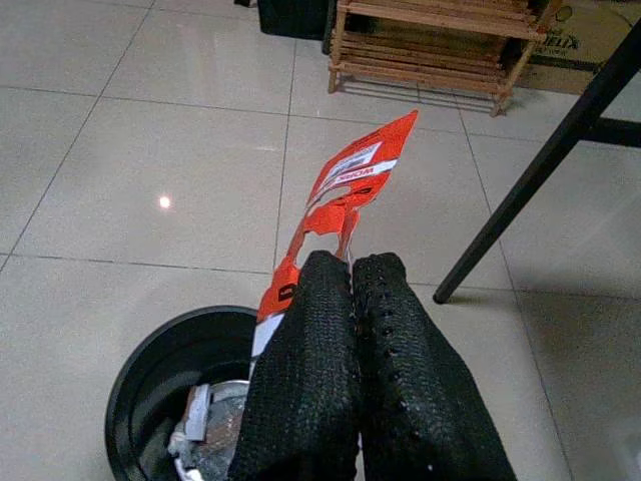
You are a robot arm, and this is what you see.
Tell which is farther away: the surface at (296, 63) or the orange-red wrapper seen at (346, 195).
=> The surface at (296, 63)
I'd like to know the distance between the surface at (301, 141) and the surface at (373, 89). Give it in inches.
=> 12.5 inches
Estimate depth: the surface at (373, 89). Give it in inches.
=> 47.4 inches
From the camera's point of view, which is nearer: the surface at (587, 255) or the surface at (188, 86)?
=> The surface at (587, 255)
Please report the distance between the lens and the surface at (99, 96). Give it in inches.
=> 43.3 inches
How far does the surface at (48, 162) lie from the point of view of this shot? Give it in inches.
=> 37.7 inches
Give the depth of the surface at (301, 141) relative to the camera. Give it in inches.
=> 41.5 inches
